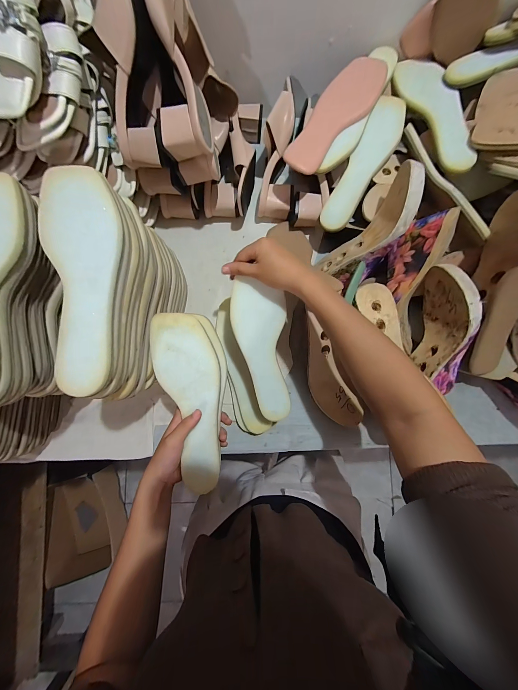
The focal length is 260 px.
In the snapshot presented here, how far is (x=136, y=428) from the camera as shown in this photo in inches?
18.41

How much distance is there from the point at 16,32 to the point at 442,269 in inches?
22.00

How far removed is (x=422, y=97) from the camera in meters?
0.432

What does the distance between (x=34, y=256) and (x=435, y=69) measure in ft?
2.205

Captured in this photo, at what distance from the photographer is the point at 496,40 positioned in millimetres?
393

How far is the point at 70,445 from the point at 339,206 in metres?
0.630

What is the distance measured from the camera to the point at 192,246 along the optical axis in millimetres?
517

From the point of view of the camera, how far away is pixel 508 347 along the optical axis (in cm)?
44.3

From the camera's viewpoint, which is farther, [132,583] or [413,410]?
[132,583]

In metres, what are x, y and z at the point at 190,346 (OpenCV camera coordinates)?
(-0.092, 0.002, 0.347)

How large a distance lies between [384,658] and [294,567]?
0.084 m

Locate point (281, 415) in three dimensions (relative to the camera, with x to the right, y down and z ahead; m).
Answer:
(0.035, 0.111, 0.405)

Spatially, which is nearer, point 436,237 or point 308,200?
point 436,237

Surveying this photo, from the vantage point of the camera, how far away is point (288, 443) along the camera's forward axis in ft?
1.544

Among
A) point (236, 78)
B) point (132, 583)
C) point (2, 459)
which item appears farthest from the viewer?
point (236, 78)

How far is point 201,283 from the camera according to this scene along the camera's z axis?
51.0 centimetres

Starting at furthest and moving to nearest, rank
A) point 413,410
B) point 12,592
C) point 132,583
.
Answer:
point 12,592
point 132,583
point 413,410

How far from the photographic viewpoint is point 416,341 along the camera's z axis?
1.548 feet

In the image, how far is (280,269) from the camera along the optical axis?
0.330m

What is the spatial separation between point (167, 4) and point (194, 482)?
1.923 ft

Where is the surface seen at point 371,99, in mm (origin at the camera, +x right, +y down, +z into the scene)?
(185, -406, 427)

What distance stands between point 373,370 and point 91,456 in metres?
0.493

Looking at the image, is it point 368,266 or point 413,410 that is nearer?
point 413,410
